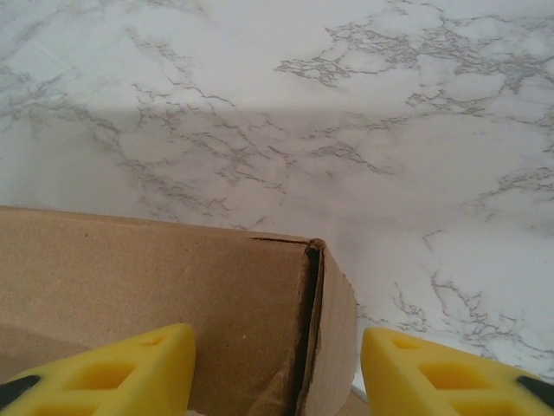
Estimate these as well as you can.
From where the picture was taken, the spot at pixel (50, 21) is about 418 millimetres away.
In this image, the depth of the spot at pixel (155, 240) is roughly 105 millimetres.
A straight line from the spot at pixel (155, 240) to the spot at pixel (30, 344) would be 53 millimetres long.
